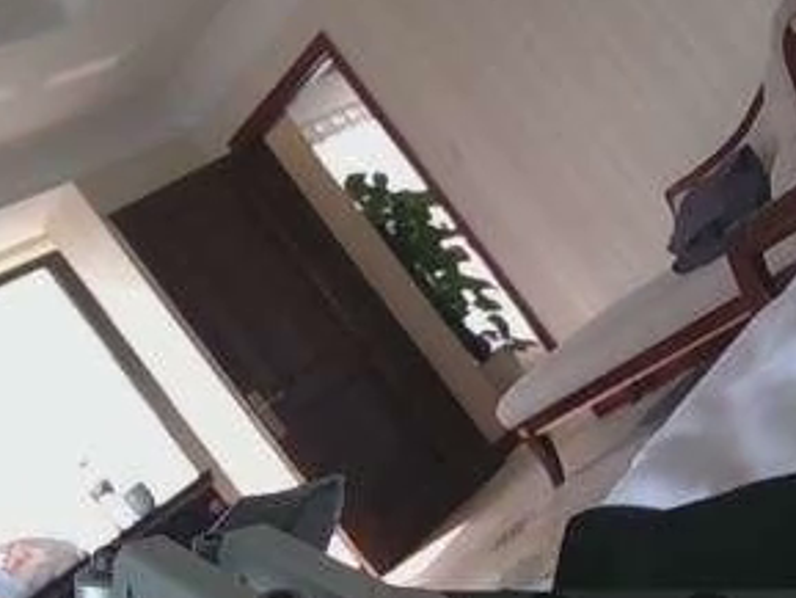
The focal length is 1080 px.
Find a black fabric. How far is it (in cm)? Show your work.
Position in the image: (736, 188)
Endpoints: (675, 254), (762, 167)
Size in pixels = √((762 - 675)² + (254 - 167)²) = 123 px
Physical size ≈ 40.2 cm
Distance = focal length × physical size / size in pixels = 1080 × 40.2 / 123 = 353.0 cm
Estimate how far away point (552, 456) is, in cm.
394.8
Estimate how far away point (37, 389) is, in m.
4.822
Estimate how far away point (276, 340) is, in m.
4.924
